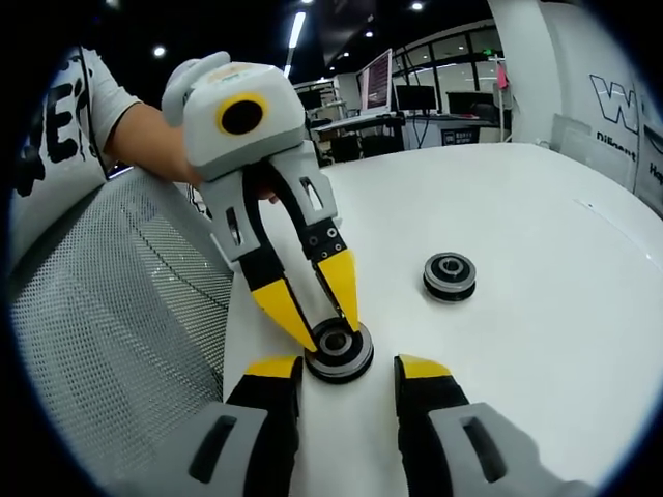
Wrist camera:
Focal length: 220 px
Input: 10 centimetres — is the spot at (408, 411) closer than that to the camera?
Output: yes
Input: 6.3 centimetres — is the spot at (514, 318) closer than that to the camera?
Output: no
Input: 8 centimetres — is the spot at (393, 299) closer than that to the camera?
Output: no
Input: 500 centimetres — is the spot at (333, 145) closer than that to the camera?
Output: yes
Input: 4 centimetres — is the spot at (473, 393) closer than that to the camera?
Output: no
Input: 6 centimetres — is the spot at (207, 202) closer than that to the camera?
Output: no
